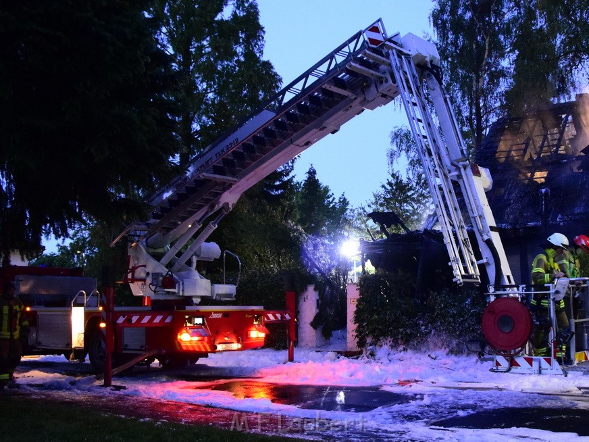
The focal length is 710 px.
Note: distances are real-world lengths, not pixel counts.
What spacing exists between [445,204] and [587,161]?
11.1m

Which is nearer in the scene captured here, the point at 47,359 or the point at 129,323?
the point at 129,323

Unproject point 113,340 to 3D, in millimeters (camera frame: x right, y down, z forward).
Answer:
(-2918, 1918, 11373)

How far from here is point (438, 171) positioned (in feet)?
33.6

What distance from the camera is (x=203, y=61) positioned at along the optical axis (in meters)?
26.0

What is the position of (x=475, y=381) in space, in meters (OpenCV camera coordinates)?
(2.82, 2.50, 10.97)

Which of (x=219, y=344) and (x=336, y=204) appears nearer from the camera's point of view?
(x=219, y=344)

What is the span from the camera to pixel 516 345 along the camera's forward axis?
880 centimetres

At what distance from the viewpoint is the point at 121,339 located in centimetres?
1244

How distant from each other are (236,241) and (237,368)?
12.5m

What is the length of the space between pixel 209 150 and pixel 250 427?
251 inches

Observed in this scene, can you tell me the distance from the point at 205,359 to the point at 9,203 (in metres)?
7.51

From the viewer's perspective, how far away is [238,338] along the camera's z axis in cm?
1261

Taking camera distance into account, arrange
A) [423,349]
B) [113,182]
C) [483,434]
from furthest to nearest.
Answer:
[423,349] > [113,182] > [483,434]

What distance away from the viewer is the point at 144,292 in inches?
516

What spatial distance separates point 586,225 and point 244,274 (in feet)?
28.7

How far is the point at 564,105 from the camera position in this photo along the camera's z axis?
73.1 feet

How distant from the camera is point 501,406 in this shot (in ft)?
28.4

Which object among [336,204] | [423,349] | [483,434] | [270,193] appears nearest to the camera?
[483,434]

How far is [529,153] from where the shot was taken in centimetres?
2147

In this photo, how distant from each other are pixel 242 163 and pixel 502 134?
12797 mm

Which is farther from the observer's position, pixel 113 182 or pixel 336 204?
pixel 336 204

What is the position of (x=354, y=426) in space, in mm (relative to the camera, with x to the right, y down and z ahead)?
(641, 2199, 7571)
